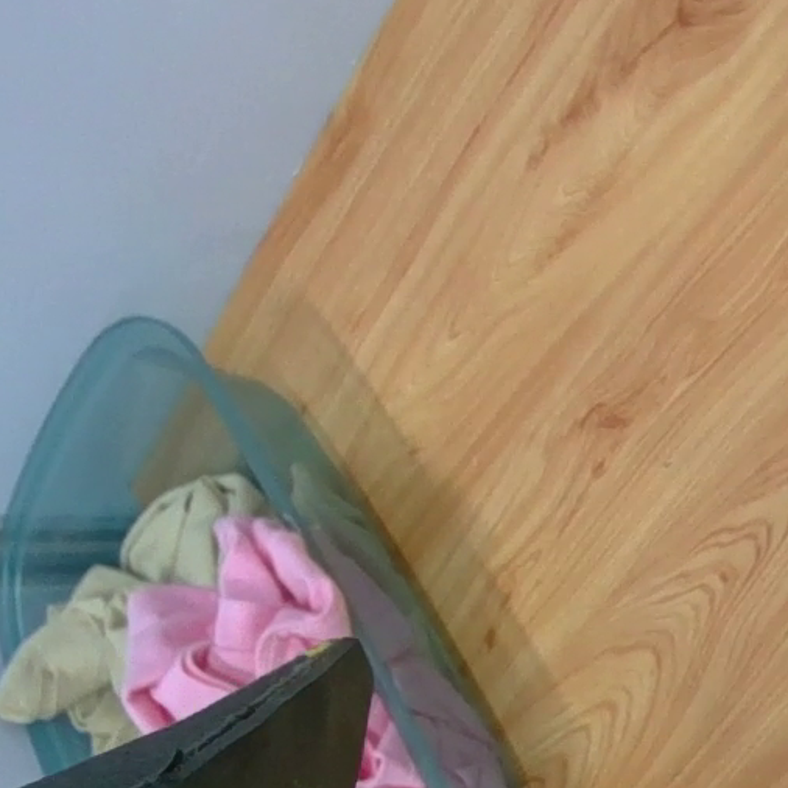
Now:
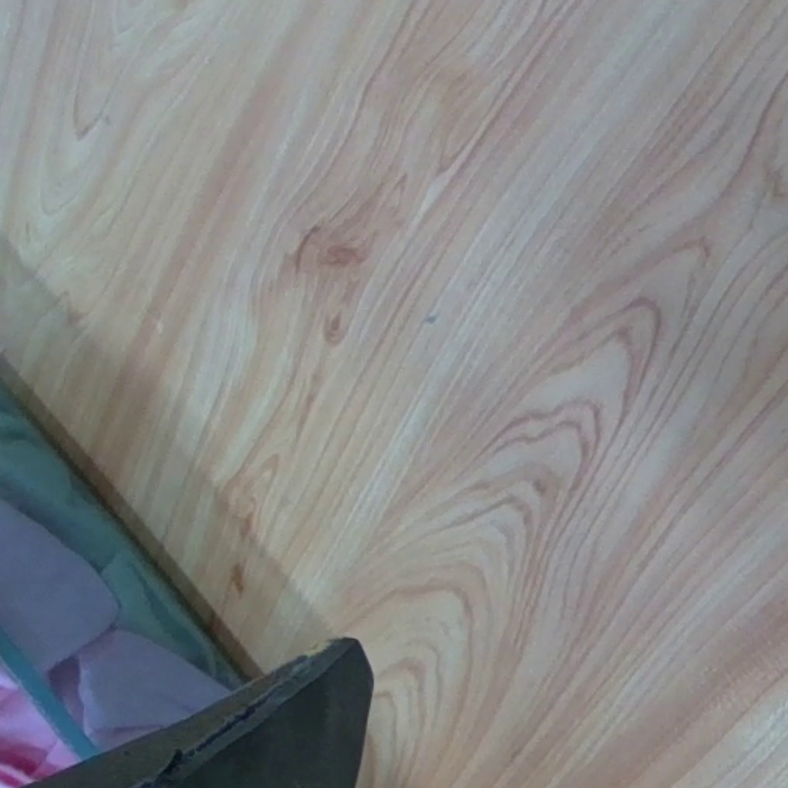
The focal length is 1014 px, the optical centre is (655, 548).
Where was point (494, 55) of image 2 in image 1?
[734, 311]
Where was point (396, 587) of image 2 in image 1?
[609, 646]
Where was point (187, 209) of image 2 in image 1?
[514, 387]
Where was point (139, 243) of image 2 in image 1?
[475, 407]
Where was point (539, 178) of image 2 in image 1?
[752, 383]
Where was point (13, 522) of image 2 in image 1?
[358, 573]
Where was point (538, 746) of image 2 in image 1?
[693, 768]
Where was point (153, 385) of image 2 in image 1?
[460, 499]
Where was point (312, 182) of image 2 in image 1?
[603, 376]
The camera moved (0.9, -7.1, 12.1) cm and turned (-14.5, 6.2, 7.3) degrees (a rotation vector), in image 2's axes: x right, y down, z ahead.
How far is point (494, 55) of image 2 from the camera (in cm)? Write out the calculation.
Match in image 1: (734, 311)
Lens distortion: small
Corrected for the turn = (734, 311) rotated by (14.5, -6.2, -7.3) degrees = (575, 16)
Disparity in x = 575 - 494 = 81 px
Pixels from centre = 575 - 655 = -80 px
Depth = (focal length * move right - pixels from centre * move ahead) / disparity = (1014 * 0.9 - (-80) * 12.1) / 81 = (912.6 - (-968)) / 81 = 1880.6 / 81 = 23.2 cm
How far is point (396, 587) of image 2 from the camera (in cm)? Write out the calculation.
Match in image 1: (609, 646)
Lens distortion: small
Corrected for the turn = (609, 646) rotated by (14.5, -6.2, -7.3) degrees = (494, 400)
Disparity in y = 400 - 587 = -187 px
Pixels from centre = 400 - 548 = -148 px
Depth = (focal length * move down - pixels from centre * move ahead) / disparity = (1014 * (-7.1) - (-148) * 12.1) / (-187) = (-7199.4 - (-1790.8)) / (-187) = -5408.6 / (-187) = 28.9 cm
